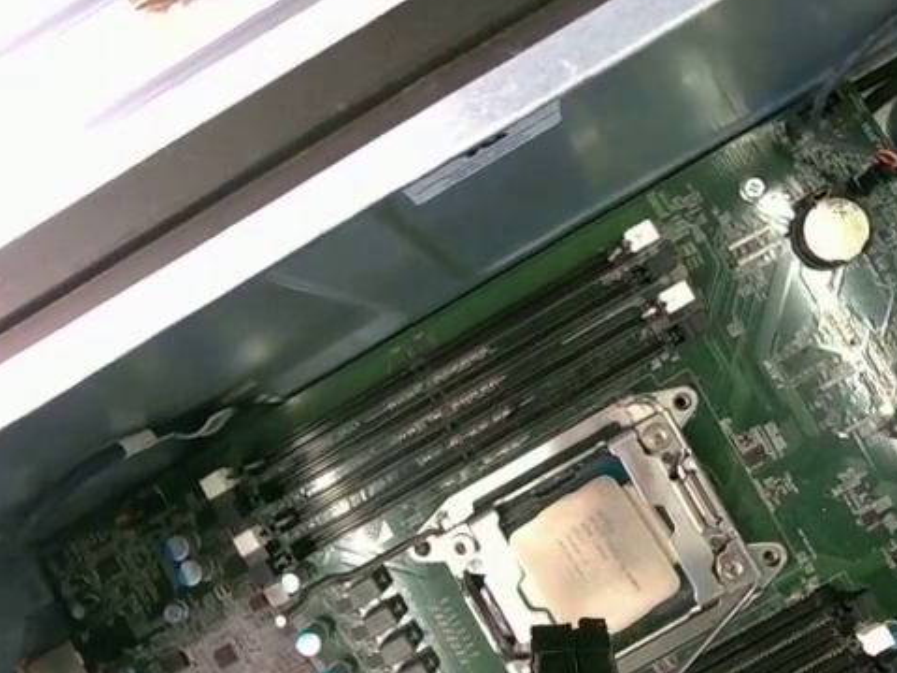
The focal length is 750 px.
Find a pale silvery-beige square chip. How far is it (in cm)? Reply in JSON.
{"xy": [593, 559], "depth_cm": 22.5}
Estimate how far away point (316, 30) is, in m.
0.263
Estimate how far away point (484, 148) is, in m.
0.124
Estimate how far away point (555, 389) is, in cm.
23.2
